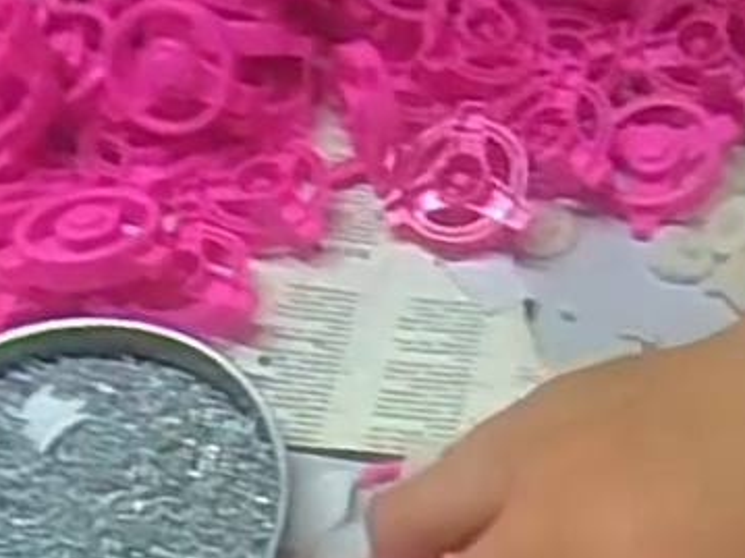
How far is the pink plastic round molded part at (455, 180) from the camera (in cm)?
48.3
